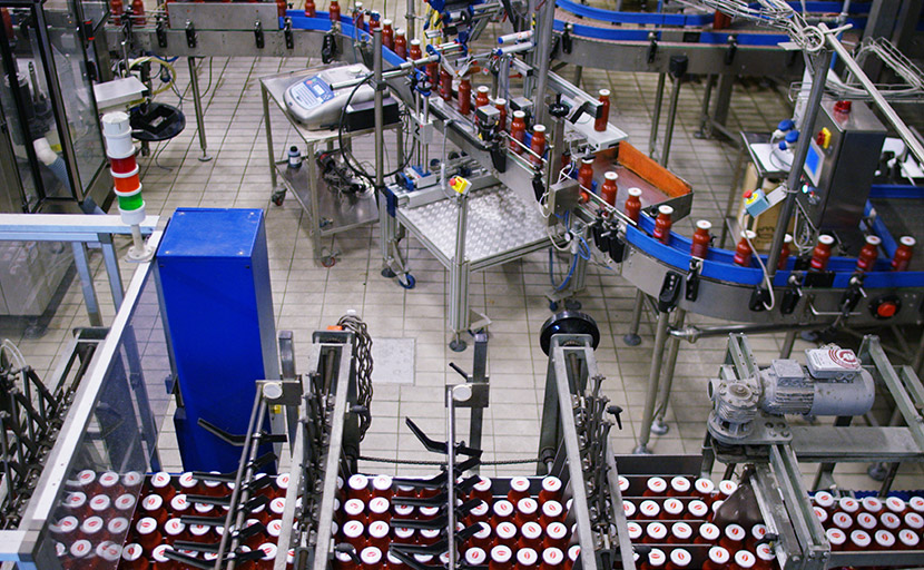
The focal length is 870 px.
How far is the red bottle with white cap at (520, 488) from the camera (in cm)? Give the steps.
Edge pixels: (515, 476), (515, 504)
Real size ≈ 9.5 cm
Apparent size = 504 − 476 = 28 px
Depth = focal length × real size / apparent size = 870 × 9.5 / 28 = 295.2 cm
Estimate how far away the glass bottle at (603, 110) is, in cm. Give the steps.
Edge pixels: (605, 89), (600, 132)
Real size ≈ 26.5 cm
Apparent size = √((605 − 600)² + (132 − 89)²) = 43 px
Depth = focal length × real size / apparent size = 870 × 26.5 / 43 = 536.2 cm
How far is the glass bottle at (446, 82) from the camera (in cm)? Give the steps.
Edge pixels: (446, 70), (445, 100)
Real size ≈ 19.3 cm
Apparent size = √((446 − 445)² + (100 − 70)²) = 30 px
Depth = focal length × real size / apparent size = 870 × 19.3 / 30 = 559.7 cm
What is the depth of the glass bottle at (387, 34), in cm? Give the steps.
Edge pixels: (387, 19), (388, 48)
Real size ≈ 21.6 cm
Apparent size = √((388 − 387)² + (48 − 19)²) = 29 px
Depth = focal length × real size / apparent size = 870 × 21.6 / 29 = 648.0 cm
